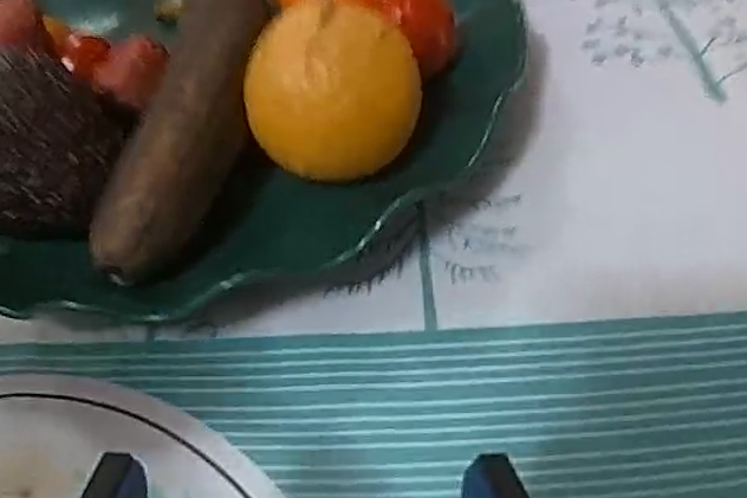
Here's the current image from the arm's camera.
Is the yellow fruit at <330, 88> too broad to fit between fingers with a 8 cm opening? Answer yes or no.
No.

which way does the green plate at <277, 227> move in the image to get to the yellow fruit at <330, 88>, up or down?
up

